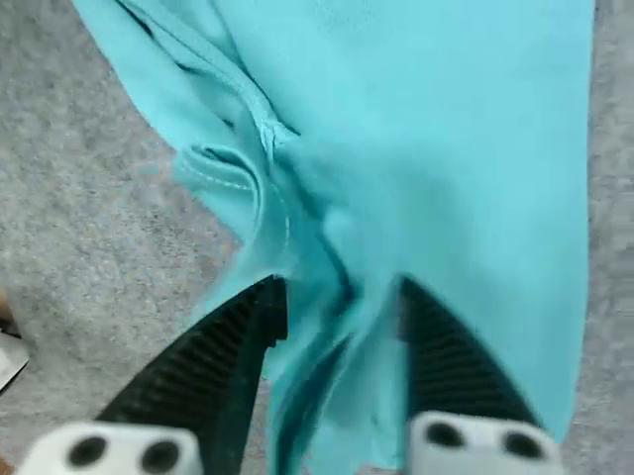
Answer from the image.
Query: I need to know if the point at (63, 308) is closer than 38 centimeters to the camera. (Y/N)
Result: Y
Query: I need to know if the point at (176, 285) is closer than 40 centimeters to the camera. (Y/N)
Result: Y
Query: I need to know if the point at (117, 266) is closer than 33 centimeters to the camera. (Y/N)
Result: Y
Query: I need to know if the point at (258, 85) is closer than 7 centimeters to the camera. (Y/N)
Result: N
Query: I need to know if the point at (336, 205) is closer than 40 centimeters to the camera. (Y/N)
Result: Y
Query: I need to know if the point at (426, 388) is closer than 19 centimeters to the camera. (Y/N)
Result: Y
